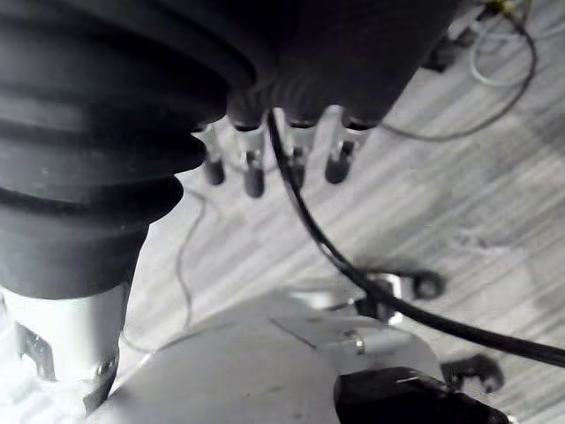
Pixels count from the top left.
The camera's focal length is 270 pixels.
[request] i need the depth for pixel (293, 95)
Measure in metres.
[reply] 0.077 meters
[request] I'd like the distance from the camera to pixel (165, 345). Measure in metres.
[reply] 0.132 meters
[request] Give me the depth of pixel (358, 178). Measure in metres.
[reply] 0.645 meters
[request] Estimate how far from the lens pixel (251, 375) is. Measure in metres.
[reply] 0.107 meters
[request] For this image, determine the depth of pixel (463, 93). Measure in metres.
[reply] 0.592 meters
